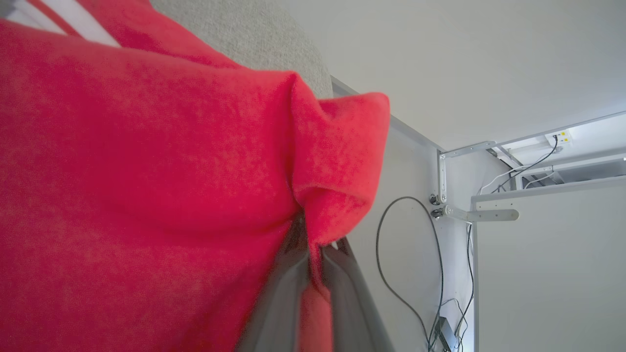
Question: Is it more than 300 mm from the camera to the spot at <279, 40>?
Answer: no

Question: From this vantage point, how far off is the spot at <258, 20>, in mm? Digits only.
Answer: 230

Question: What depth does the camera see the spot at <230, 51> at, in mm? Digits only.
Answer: 195

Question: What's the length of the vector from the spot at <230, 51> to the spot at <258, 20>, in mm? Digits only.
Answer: 61

